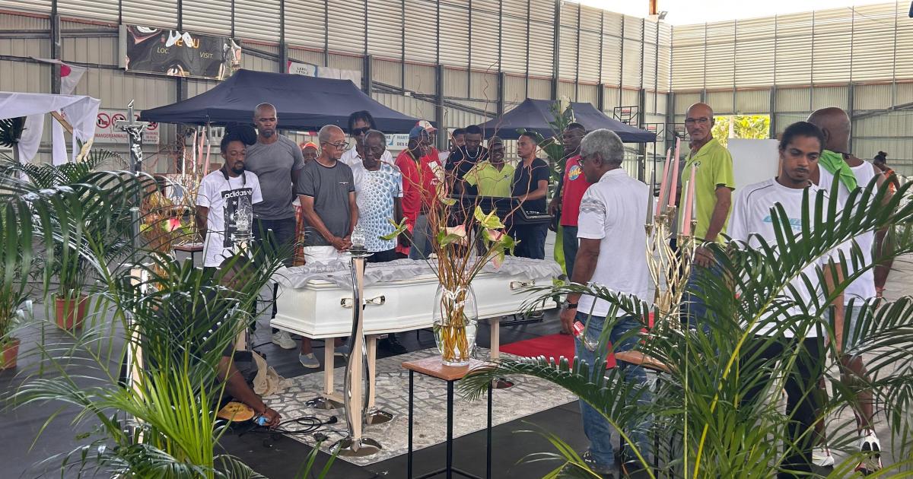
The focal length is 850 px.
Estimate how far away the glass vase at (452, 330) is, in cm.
328.1
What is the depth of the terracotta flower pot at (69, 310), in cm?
597.3
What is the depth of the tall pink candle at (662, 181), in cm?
300.6
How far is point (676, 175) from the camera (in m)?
2.922
